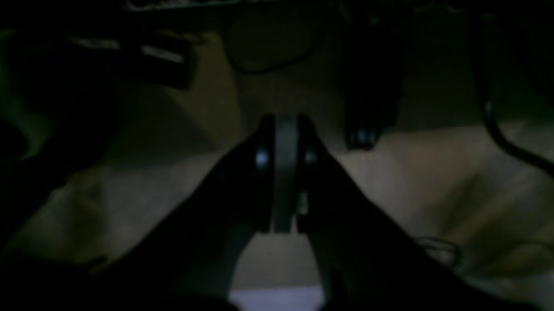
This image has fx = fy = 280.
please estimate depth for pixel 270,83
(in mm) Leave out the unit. 557
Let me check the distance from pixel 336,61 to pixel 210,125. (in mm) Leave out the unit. 290
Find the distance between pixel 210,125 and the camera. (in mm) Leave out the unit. 602
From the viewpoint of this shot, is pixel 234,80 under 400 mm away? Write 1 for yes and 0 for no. 0
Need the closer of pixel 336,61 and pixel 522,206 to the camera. pixel 336,61
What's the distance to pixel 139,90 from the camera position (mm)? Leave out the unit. 576
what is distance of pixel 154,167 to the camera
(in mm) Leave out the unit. 657
